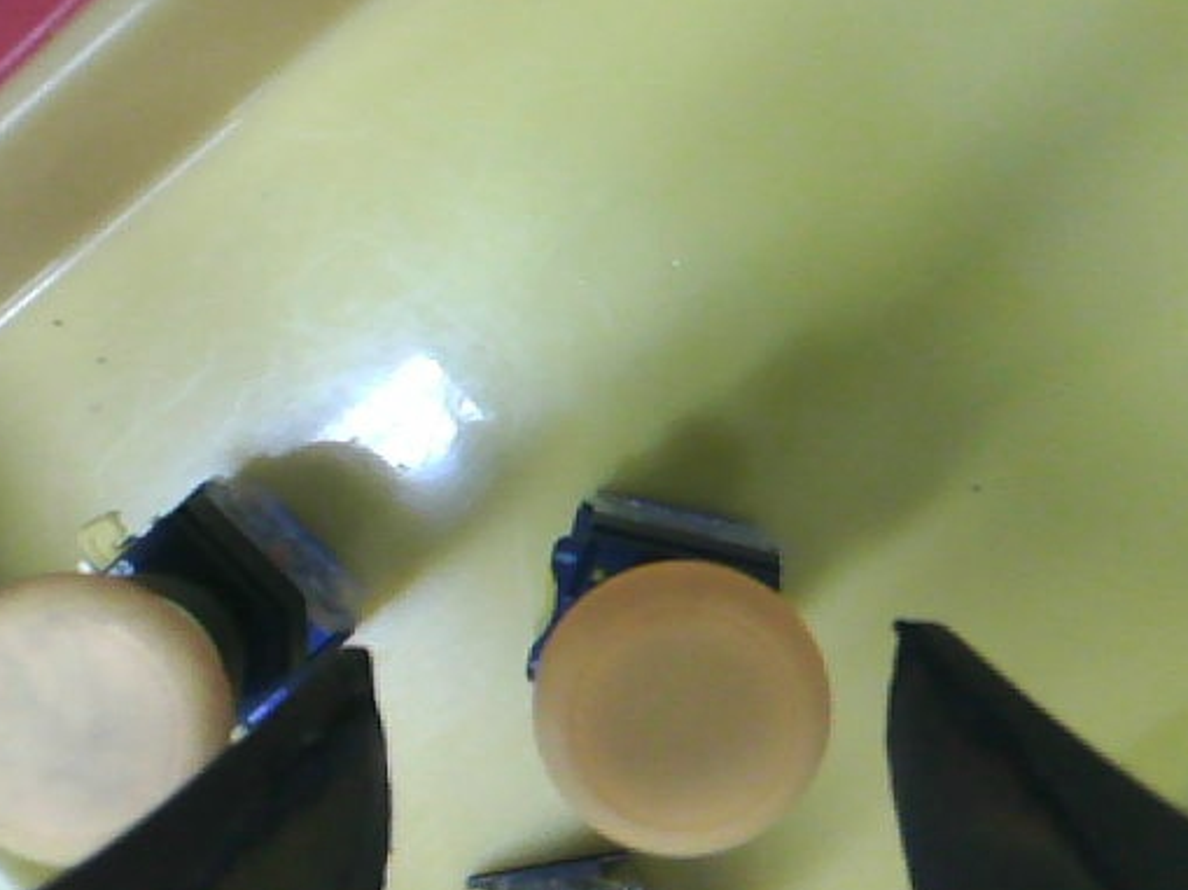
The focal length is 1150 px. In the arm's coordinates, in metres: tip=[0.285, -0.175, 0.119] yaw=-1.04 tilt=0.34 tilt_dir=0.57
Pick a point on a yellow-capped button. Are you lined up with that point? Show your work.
Yellow-capped button: pixel (682, 701)
Going straight down, the gripper lands at: (658, 655)
Gap right in the image ≈ 0.003 m
Gap up in the image ≈ -0.006 m
Image right, in the arm's axes = (cos(yaw), sin(yaw)) = (cos(-1.04), sin(-1.04)) = (0.506, -0.862)
Image up, in the arm's axes = (-sin(yaw), cos(yaw)) = (0.862, 0.506)
Move = gap right · image right + gap up · image up = 0.003 · (0.506, -0.862) + (-0.006) · (0.862, 0.506) = (-0.004, -0.006) m
Target = tip + move = (0.285, -0.175) + (-0.004, -0.006) = (0.281, -0.181) m
Length of the move = √((-0.004)² + (-0.006)²) = 0.007 m
Lined up (within 0.02 m)? 0.007 < 0.02, so yes
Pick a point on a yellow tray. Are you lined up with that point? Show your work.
Yellow tray: pixel (892, 185)
Going straight down, the gripper lands at: (658, 655)
Gap right in the image ≈ 0.046 m
Gap up in the image ≈ 0.072 m
Image right, in the arm's axes = (cos(yaw), sin(yaw)) = (cos(-1.04), sin(-1.04)) = (0.506, -0.862)
Image up, in the arm's axes = (-sin(yaw), cos(yaw)) = (0.862, 0.506)
Move = gap right · image right + gap up · image up = 0.046 · (0.506, -0.862) + 0.072 · (0.862, 0.506) = (0.085, -0.003) m
Target = tip + move = (0.285, -0.175) + (0.085, -0.003) = (0.370, -0.178) m
Length of the move = √(0.085² + (-0.003)²) = 0.085 m
Lined up (within 0.02 m)? 0.085 ≥ 0.02, so no
